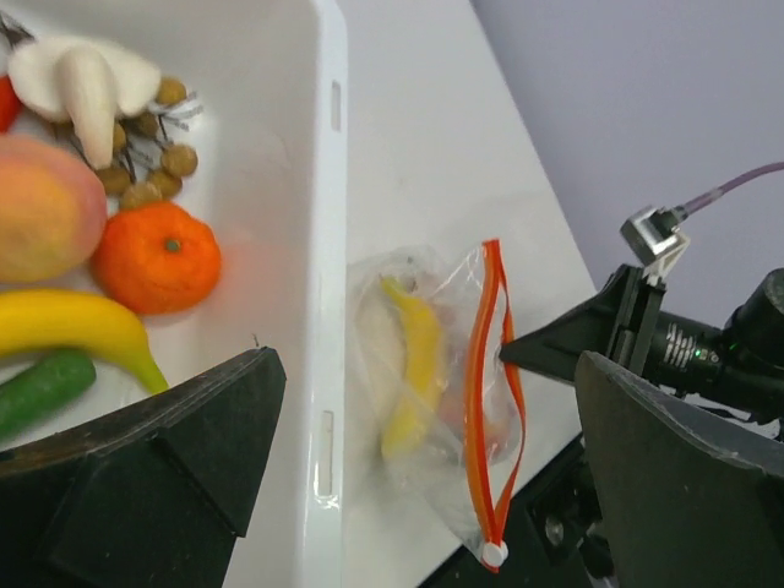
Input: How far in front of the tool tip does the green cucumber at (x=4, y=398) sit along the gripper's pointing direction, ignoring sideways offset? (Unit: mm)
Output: Around 44 millimetres.
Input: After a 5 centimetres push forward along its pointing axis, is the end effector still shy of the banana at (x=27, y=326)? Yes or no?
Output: Yes.
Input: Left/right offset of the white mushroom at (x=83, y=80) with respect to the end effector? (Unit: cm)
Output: 20.6 centimetres to the left.
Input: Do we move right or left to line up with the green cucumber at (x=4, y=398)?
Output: Left.
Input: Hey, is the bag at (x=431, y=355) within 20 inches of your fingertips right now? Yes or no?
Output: Yes.
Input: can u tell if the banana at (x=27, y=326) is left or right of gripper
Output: Left.
